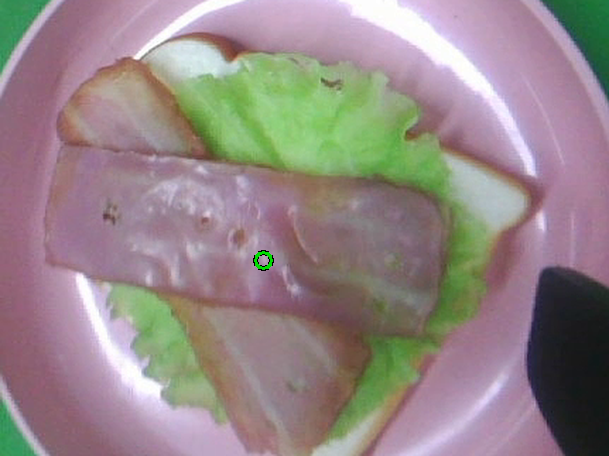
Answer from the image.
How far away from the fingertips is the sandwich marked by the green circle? Around 83 millimetres, I'd say.
